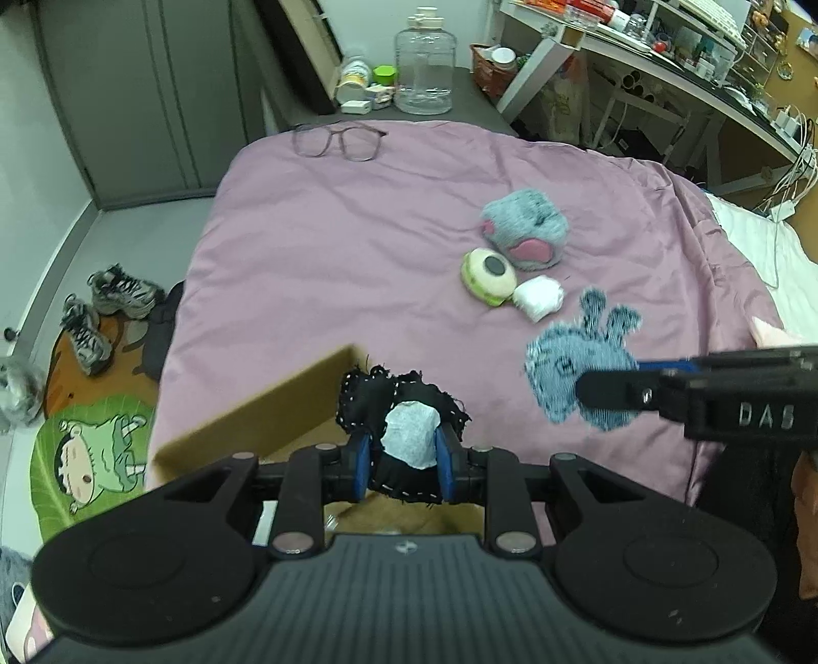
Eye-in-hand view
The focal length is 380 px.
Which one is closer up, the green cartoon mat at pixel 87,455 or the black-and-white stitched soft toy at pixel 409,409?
The black-and-white stitched soft toy.
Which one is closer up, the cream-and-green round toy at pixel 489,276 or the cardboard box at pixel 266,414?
The cardboard box.
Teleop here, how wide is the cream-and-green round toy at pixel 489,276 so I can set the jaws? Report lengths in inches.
2.6in.
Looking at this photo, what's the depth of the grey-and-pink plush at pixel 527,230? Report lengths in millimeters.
369mm.
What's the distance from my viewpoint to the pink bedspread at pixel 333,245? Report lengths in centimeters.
40.3cm.
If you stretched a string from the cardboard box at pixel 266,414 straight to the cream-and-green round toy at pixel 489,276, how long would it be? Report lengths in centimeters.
25.0cm.
